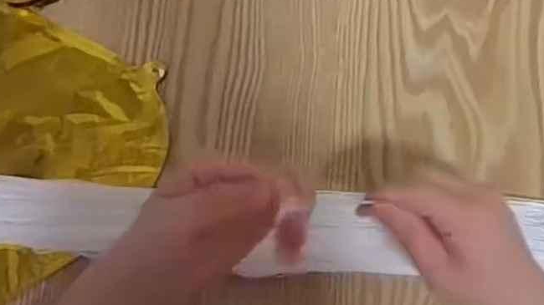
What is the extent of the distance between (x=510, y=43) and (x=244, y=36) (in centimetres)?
20.0

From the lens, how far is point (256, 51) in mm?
451

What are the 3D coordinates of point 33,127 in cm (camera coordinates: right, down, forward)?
(-16.7, -1.6, 43.7)

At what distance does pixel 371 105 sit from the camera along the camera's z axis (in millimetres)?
432

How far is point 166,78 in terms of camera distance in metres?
0.445

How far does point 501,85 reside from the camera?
1.412 feet

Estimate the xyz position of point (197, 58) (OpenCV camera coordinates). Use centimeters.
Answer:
(-5.4, -6.8, 45.0)

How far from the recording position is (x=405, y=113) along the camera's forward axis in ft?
1.409

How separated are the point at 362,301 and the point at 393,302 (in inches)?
0.84

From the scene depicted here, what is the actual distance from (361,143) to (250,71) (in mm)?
98

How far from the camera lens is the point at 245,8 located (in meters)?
0.461

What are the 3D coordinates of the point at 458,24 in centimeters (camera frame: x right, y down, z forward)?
(14.2, -9.6, 44.5)

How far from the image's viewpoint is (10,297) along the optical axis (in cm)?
41.4

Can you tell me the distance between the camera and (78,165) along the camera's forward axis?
434 mm

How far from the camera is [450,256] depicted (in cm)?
31.0

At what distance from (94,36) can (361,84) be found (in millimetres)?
201

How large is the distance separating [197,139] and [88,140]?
7.7cm
